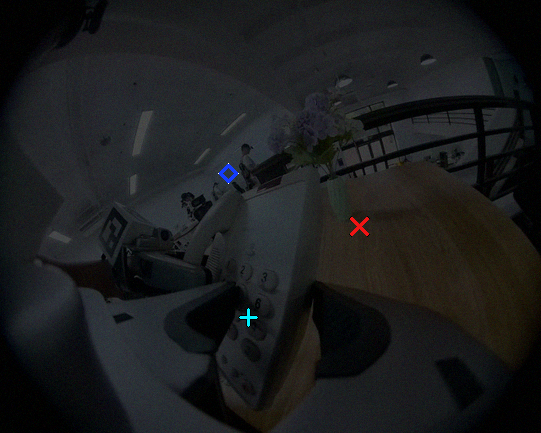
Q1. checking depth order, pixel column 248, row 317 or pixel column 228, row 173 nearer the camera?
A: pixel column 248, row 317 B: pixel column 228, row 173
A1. A

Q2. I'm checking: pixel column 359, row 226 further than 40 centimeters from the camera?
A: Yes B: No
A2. B

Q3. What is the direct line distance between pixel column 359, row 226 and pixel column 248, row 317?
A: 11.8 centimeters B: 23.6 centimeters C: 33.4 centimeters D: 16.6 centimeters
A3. C

